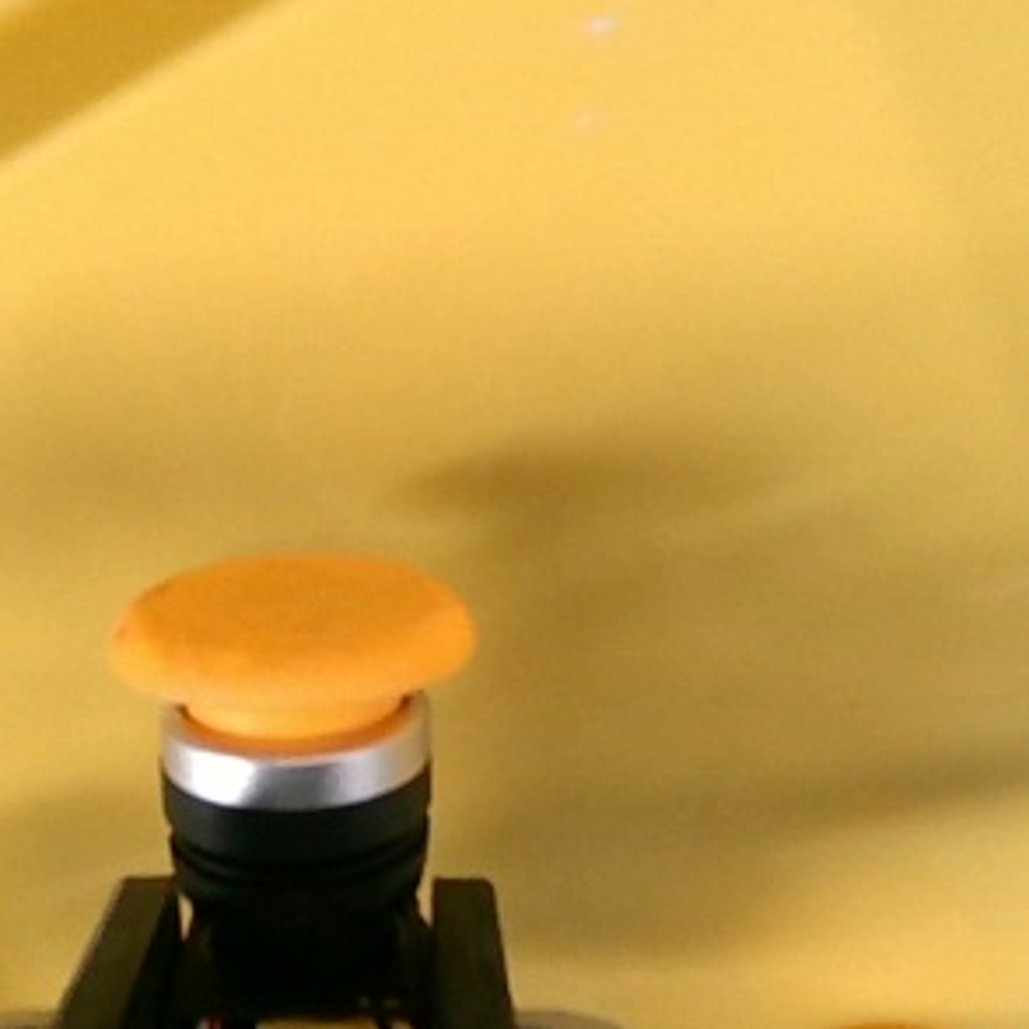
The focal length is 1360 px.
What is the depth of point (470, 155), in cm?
16.3
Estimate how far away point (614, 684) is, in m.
0.185
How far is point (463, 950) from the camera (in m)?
0.140
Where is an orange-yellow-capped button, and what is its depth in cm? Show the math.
Location: (302, 649)
Edges: (113, 649), (470, 649)
Size in pixels = 470 - 113 = 357 px
Real size ~ 3.6 cm
Distance from the camera = focal length * real size / size in pixels = 1360 * 3.6 / 357 = 13.7 cm
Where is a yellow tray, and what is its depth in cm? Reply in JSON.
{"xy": [785, 169], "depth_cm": 15.8}
